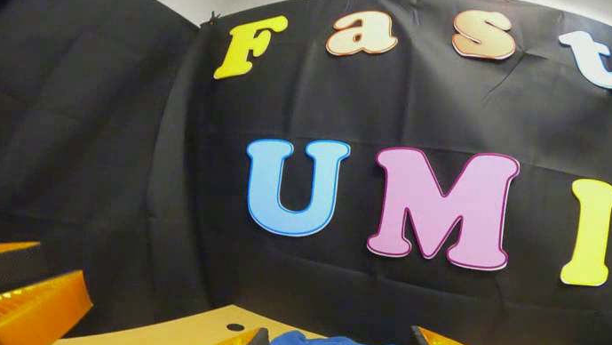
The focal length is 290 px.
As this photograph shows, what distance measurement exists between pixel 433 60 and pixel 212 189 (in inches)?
33.58

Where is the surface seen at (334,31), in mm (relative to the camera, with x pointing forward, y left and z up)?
(927, -85, 591)

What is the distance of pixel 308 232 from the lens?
78.5cm

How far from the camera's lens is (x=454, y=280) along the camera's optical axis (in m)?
0.57

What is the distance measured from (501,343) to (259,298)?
29.30 inches

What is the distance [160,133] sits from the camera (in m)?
0.97

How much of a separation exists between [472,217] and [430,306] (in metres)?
0.28

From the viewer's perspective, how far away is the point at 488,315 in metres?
0.51

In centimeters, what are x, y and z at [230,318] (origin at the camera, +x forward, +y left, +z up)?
(77.9, 25.9, -51.7)

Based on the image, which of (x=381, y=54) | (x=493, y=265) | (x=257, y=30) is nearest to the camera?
(x=493, y=265)

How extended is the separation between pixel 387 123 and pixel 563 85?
567mm

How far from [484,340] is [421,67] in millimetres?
879

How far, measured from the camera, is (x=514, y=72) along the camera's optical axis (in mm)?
613

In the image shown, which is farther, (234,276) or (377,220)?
(234,276)

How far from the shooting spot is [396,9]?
837 mm

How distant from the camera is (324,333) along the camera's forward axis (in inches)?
28.21

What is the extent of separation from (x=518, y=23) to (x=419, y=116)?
0.58m

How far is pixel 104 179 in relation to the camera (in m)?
0.85

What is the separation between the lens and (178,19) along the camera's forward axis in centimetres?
104.9

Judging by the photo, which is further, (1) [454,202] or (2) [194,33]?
(2) [194,33]

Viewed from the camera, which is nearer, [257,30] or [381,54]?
[381,54]

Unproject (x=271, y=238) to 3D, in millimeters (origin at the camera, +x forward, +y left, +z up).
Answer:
(834, 108, -224)

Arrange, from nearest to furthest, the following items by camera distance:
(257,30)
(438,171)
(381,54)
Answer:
(438,171), (381,54), (257,30)
